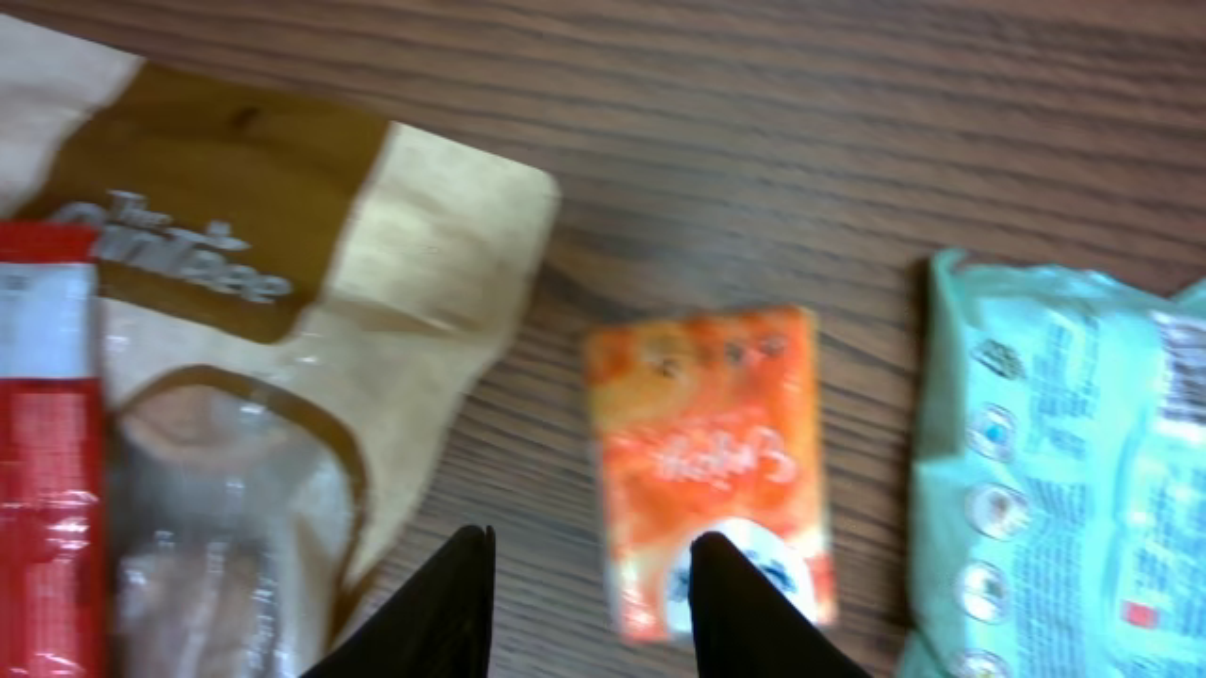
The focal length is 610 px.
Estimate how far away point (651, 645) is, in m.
0.168
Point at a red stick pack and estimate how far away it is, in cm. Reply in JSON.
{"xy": [51, 556], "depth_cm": 13.2}
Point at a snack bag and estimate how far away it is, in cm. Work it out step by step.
Pixel: (705, 407)
Opposite edges: (601, 486), (821, 464)
Size in pixels = sqrt((821 - 601)^2 + (486 - 464)^2) = 221 px
Actual size ≈ 5.0 cm
Depth = focal length * actual size / size in pixels = 610 * 5.0 / 221 = 13.8 cm
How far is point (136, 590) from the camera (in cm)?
14.3
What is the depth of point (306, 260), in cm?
14.1
